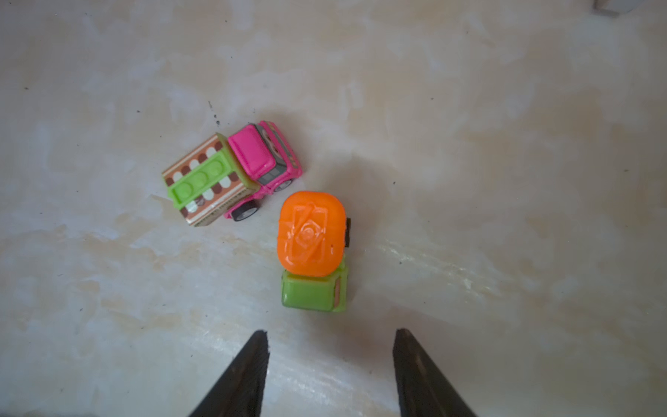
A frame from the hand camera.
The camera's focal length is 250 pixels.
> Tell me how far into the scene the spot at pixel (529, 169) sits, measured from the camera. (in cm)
roughly 11.7 centimeters
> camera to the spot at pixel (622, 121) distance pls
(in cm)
roughly 11.4 centimeters
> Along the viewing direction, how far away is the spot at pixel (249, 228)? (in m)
roughly 0.129 meters
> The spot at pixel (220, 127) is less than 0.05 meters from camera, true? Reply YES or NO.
NO
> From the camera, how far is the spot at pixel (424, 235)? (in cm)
roughly 12.1 centimeters
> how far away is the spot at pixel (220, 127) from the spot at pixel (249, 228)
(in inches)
roughly 2.1 inches
